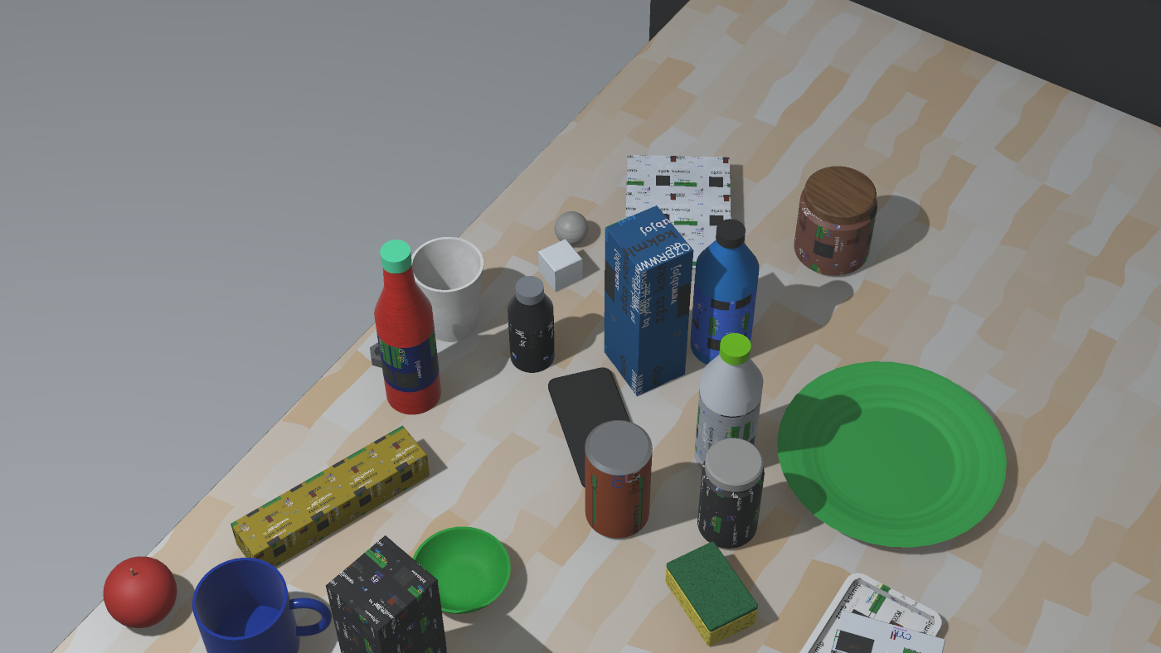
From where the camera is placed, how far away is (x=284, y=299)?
9.951 feet

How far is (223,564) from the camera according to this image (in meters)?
1.62

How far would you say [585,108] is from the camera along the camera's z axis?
214.7 cm

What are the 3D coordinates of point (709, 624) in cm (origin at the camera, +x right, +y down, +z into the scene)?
(12.4, 28.6, 163.6)

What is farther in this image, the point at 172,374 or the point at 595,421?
the point at 172,374

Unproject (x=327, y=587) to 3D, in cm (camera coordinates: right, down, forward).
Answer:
(-22.0, 22.7, 148.2)

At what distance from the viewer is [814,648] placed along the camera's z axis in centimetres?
165.6

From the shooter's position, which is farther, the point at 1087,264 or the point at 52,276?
the point at 52,276

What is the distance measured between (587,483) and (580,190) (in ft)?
1.58

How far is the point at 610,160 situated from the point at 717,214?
0.17 m

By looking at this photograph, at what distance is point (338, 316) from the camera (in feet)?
9.87

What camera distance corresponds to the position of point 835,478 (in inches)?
70.13

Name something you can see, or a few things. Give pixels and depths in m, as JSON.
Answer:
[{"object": "box", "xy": [332, 498], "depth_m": 1.725}, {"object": "cup", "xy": [448, 273], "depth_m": 1.905}]

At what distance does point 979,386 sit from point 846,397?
5.95 inches

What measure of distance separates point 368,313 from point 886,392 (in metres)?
1.37

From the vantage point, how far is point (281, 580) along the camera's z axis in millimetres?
1608

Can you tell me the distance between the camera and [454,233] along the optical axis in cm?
313.4

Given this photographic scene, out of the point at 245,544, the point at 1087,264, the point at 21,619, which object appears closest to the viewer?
the point at 245,544
